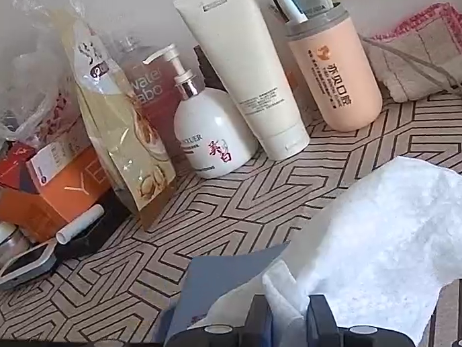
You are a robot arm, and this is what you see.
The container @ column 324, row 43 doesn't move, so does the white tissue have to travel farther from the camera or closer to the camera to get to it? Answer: farther
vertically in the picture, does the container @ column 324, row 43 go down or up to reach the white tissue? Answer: down
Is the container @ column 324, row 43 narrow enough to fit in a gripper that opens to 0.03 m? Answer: nope
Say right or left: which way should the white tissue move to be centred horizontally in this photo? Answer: left
